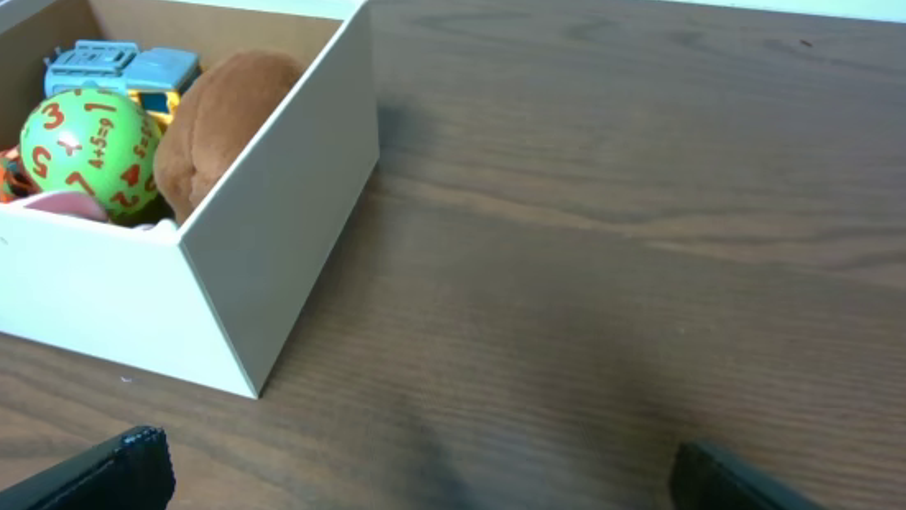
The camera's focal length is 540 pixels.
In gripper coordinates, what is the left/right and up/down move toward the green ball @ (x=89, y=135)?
15.9 centimeters to the left and 2.9 centimeters up
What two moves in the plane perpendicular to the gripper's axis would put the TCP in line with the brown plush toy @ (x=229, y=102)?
8.7 centimeters to the left and 4.4 centimeters up
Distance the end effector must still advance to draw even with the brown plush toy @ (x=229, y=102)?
About 18.5 centimeters
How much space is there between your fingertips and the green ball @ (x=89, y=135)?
About 24.8 centimeters
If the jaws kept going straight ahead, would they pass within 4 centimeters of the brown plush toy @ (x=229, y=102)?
No
